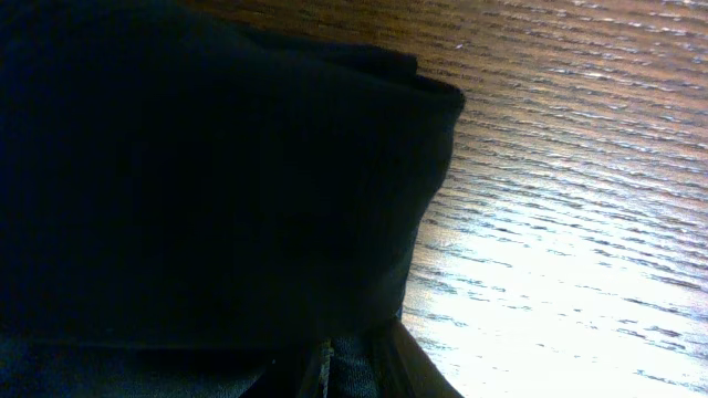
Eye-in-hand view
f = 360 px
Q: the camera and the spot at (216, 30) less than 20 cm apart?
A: Yep
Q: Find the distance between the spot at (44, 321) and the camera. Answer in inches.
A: 4
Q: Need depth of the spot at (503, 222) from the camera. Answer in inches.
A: 3
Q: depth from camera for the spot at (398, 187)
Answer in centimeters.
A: 8
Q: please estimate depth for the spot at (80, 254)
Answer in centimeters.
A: 9
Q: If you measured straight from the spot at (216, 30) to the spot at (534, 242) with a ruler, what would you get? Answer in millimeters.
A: 85
